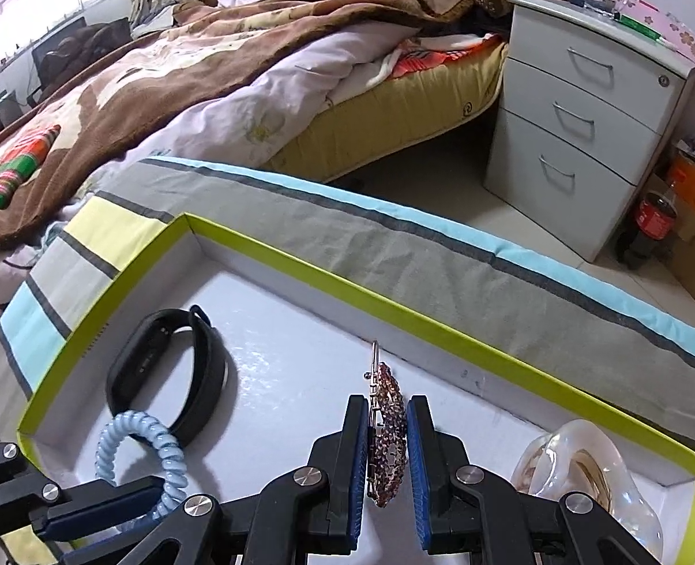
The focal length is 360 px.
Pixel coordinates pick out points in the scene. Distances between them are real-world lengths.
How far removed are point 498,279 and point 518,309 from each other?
19 mm

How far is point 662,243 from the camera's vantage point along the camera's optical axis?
67.8 centimetres

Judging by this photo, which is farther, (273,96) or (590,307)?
(273,96)

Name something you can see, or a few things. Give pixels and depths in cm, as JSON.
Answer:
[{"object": "striped bench", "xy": [443, 253], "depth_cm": 17.6}, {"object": "jewelled brooch", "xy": [390, 438], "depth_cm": 10.9}, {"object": "bed", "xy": [156, 75], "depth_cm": 63.7}]

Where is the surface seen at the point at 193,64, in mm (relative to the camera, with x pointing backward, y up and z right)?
(-662, 515, -370)

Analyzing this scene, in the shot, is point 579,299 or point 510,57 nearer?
point 579,299

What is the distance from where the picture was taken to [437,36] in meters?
0.674

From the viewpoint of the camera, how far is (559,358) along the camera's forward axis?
137mm

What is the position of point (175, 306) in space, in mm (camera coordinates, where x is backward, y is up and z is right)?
(-174, -11, -92)

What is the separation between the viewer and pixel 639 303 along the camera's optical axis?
148 mm

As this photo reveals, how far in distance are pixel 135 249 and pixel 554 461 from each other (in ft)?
0.831

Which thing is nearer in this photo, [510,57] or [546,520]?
[546,520]

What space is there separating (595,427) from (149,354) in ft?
0.599

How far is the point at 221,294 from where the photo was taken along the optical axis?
6.90 inches

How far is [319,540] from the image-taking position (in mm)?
61

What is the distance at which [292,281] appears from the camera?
153 millimetres

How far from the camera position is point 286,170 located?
57.7 cm

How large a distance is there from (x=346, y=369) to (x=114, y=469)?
124 mm
